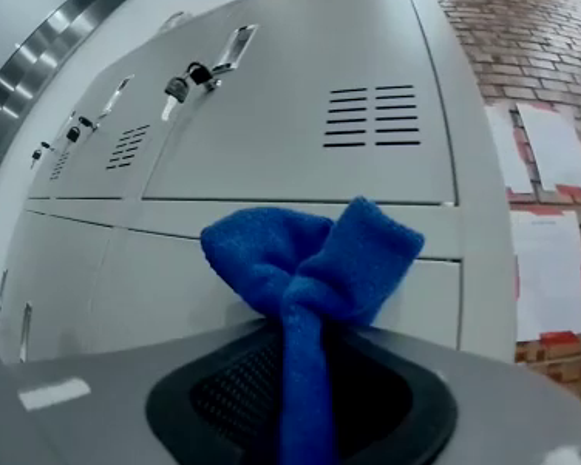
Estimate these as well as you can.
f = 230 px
The distance between the lens and the cloth @ x=311, y=272 is ten centimetres.
The depth of the spot at pixel x=285, y=337 is ten centimetres.
The spot at pixel x=108, y=271 and the spot at pixel x=274, y=417 differ in depth, and the closer of them is the spot at pixel x=274, y=417.
